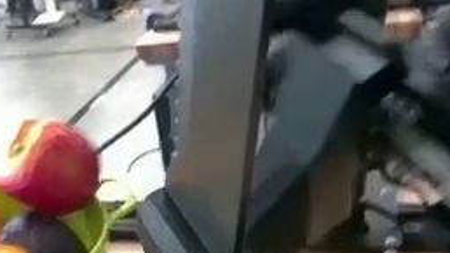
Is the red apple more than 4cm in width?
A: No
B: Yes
B
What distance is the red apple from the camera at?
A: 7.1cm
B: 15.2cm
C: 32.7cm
C
